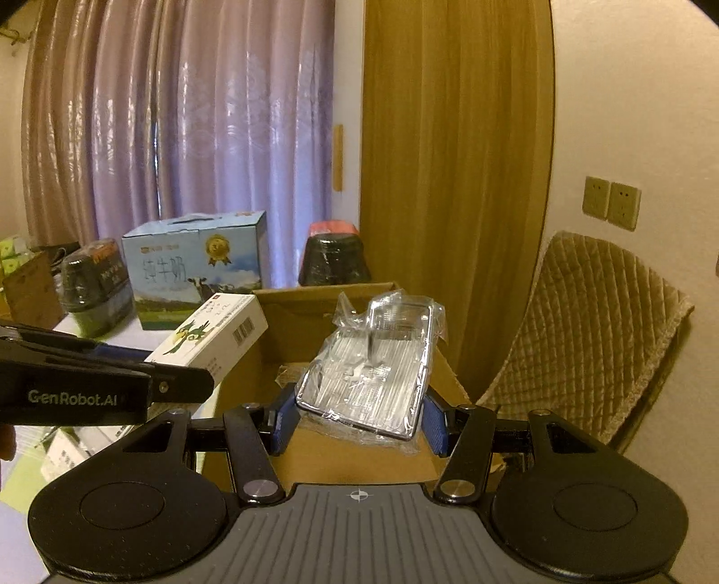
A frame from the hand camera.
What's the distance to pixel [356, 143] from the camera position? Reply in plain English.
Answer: It's 69.5cm away.
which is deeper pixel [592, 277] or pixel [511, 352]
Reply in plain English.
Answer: Pixel [511, 352], by depth.
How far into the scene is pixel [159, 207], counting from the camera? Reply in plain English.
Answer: 131.3cm, roughly.
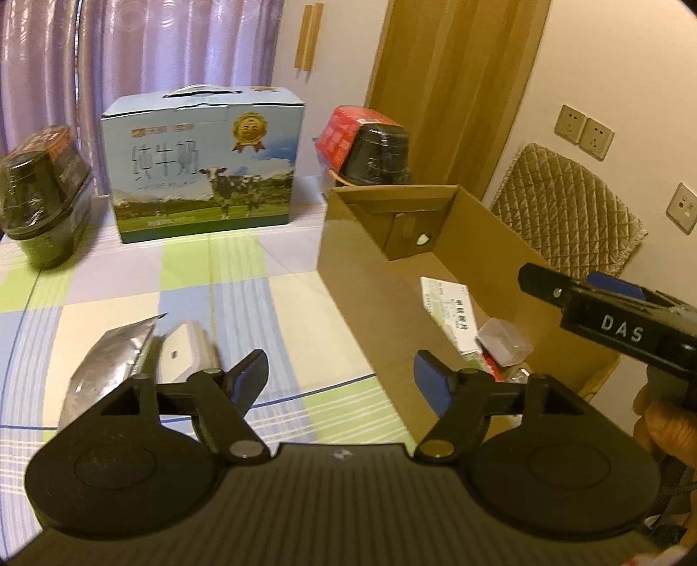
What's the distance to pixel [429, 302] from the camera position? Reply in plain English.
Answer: It's 40.7cm away.
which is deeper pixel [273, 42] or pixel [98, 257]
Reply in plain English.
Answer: Pixel [273, 42], by depth.
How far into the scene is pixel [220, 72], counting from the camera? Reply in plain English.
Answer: 101.7cm, roughly.
